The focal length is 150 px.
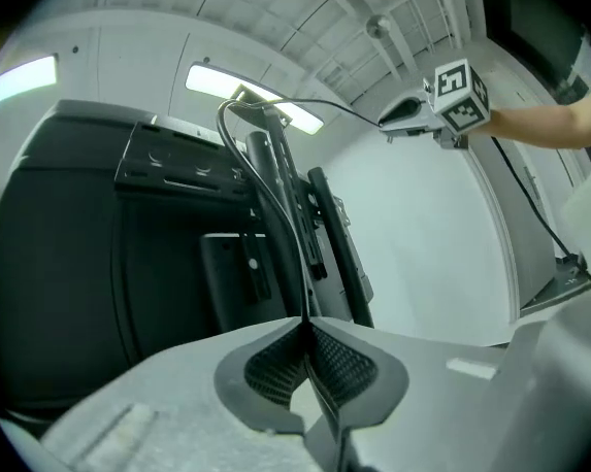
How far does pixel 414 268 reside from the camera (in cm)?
112.4

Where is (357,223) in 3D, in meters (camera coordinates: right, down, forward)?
(0.638, -0.138, 1.545)

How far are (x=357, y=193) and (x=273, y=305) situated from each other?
1.548 metres

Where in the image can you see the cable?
(267,192)

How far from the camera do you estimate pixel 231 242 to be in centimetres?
26.0

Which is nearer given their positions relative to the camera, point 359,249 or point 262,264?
point 262,264

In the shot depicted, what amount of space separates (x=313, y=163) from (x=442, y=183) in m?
1.516

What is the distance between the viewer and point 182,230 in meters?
0.219

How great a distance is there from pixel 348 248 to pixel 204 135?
0.481 metres

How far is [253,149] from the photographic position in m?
0.260

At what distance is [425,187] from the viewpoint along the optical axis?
1.029 metres

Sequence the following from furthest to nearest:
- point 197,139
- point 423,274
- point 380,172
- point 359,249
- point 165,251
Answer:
point 359,249, point 380,172, point 423,274, point 197,139, point 165,251

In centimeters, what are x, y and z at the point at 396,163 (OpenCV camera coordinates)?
(90.6, -67.3, 119.7)

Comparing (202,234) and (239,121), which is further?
(239,121)

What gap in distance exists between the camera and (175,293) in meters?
0.182

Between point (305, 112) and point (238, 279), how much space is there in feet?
4.696

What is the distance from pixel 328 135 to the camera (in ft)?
5.753

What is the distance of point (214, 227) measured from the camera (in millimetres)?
245
